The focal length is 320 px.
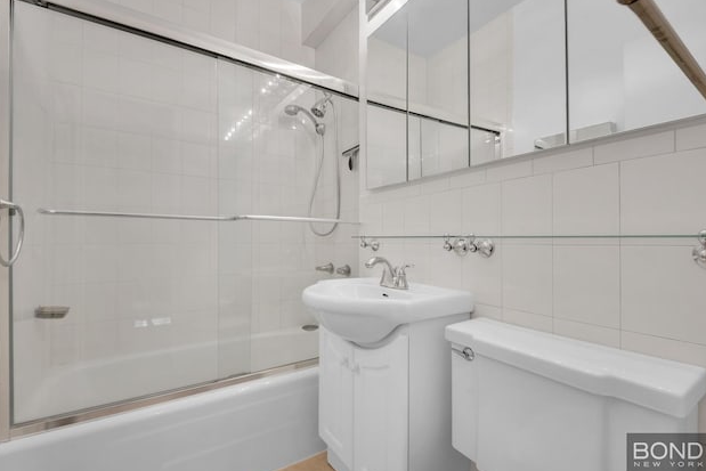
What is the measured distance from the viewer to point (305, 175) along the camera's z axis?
1743 millimetres

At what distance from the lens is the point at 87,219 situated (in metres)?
1.35

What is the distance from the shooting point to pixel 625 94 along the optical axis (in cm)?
77

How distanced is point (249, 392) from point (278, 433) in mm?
225

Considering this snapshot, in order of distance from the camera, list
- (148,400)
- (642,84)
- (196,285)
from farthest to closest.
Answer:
1. (196,285)
2. (148,400)
3. (642,84)

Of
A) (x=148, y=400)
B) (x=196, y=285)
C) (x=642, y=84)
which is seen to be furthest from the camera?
(x=196, y=285)

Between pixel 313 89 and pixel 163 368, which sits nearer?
pixel 163 368

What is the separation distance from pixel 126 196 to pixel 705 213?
6.25 ft

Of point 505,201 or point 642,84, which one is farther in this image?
point 505,201

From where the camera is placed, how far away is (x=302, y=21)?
2384mm

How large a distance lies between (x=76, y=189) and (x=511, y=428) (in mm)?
1749

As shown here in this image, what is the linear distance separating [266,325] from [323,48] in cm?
200

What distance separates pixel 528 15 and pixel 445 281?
0.89 metres

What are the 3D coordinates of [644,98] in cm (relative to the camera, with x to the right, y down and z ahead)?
(67, -31, 74)

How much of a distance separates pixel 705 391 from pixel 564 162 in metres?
0.57

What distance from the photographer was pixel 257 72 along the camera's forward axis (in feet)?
5.25

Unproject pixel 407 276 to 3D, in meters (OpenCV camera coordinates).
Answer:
(0.24, 0.18, 1.40)

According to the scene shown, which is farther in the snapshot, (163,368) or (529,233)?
(163,368)

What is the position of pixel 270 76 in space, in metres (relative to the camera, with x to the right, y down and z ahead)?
(-0.42, -0.81, 1.64)

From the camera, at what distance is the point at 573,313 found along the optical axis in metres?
0.84

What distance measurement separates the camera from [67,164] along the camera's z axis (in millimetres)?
1317

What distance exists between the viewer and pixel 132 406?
118 cm

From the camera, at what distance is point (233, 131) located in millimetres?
1581
